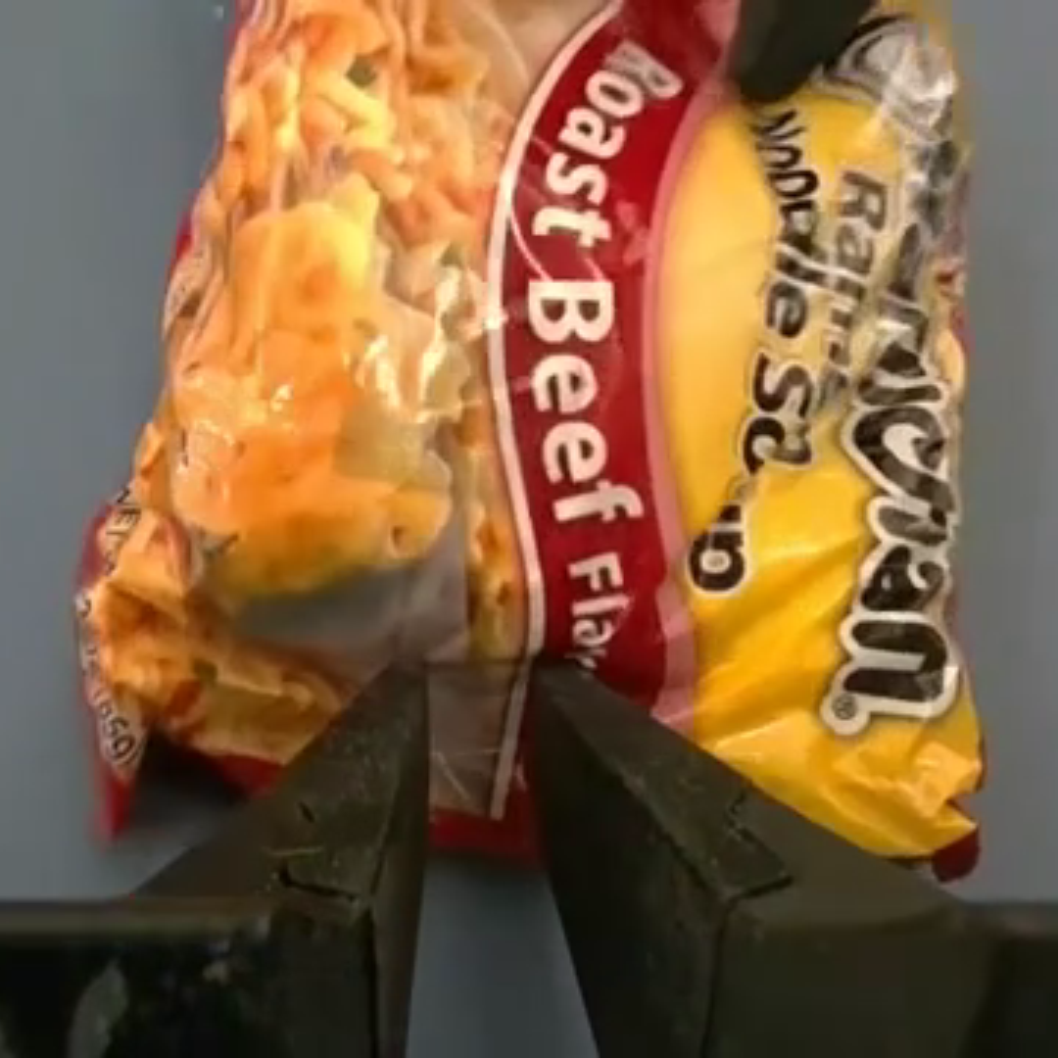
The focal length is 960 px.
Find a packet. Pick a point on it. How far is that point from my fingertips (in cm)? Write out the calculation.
Where the fingertips would meet: at (484, 704), depth ≈ 11.0 cm
Packet: at (553, 430), depth ≈ 10.5 cm
Ahead = object depth − fingertip depth = 10.5 − 11.0 = -0.5 cm
Right of the fingertips ≈ 0.7 cm
Down from the fingertips ≈ -3.1 cm
Straight-line distance = √(ahead² + right² + down²) = √((-0.5)² + 0.7² + (-3.1)²) = 3.2 cm
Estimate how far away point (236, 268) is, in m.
0.107
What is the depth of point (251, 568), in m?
0.099
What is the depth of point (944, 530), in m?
0.112
